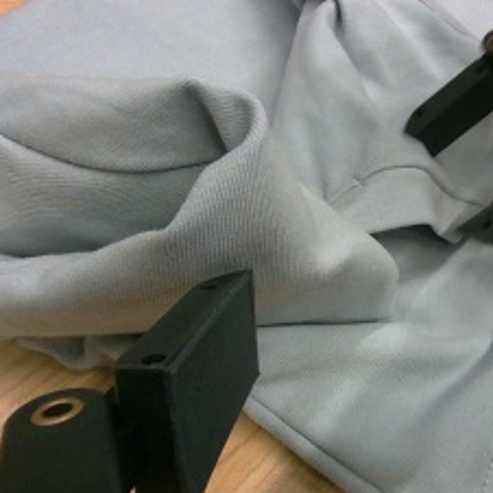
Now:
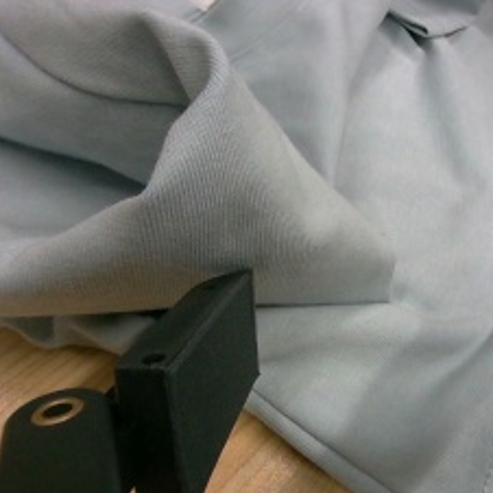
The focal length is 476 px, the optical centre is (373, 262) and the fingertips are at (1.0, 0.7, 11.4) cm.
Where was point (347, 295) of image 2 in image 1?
[351, 313]
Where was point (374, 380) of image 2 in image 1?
[376, 394]
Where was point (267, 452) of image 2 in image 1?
[275, 459]
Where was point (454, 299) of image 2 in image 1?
[453, 318]
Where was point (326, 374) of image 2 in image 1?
[330, 388]
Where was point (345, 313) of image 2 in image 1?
[348, 331]
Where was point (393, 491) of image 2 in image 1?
out of view
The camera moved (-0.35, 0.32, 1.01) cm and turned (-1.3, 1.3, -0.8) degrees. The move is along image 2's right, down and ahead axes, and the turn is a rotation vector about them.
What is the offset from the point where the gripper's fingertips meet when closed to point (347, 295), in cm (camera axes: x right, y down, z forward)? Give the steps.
In image 1: (351, 313)
Lens distortion: small
Corrected for the turn = (351, 313) rotated by (1.3, -1.3, 0.8) degrees = (340, 302)
Disparity in x = 340 - 347 = -7 px, too small to triangulate
Depth ≈ 13.5 cm
Right of the camera = (x - centre x) × depth / focal length = (347 - 373) × 13.5 / 476 = -0.7 cm
Down from the camera = (y - centre y) × depth / focal length = (295 - 262) × 13.5 / 476 = 0.9 cm
From the fingertips = (right, down, depth) - fingertips = (-0.7, 0.9, 13.5) - (1.0, 0.7, 11.4) = (-1.7, 0.2, 2.1) cm
Between the fingers? no
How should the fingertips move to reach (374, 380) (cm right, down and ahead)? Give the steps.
In image 1: (376, 394)
Lens distortion: small
Corrected for the turn = (376, 394) rotated by (1.3, -1.3, 0.8) degrees = (363, 382)
Disparity in x = 363 - 374 = -11 px
Pixels from centre = 363 - 373 = -10 px
Depth = (focal length × move right - pixels from centre × move ahead) / disparity = (476 × (-0.35) - (-10) × 1.01) / (-11) = (-166.6 - (-10.1)) / (-11) = -156.5 / (-11) = 14.2 cm
Right of the camera = (x - centre x) × depth / focal length = (374 - 373) × 14.2 / 476 = 0.0 cm
Down from the camera = (y - centre y) × depth / focal length = (380 - 262) × 14.2 / 476 = 3.5 cm
From the fingertips = (right, down, depth) - fingertips = (0.0, 3.5, 14.2) - (1.0, 0.7, 11.4) = (-1.0, 2.8, 2.8) cm
Between the fingers? no
